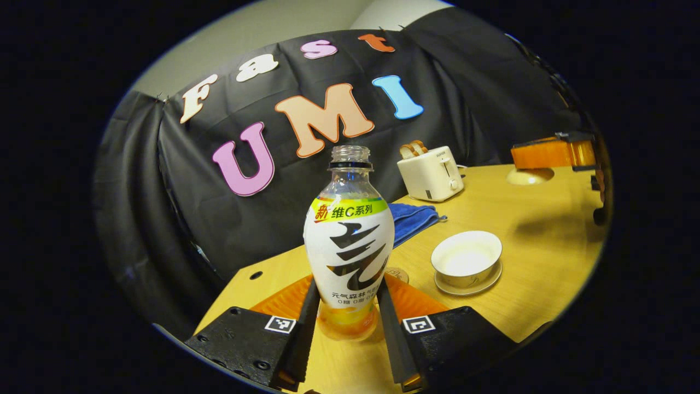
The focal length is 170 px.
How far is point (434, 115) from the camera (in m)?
0.706
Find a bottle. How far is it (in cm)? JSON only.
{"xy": [348, 225], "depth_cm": 8.1}
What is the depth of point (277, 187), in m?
0.613
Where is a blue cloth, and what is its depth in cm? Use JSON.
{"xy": [414, 218], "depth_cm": 34.7}
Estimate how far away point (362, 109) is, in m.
0.679
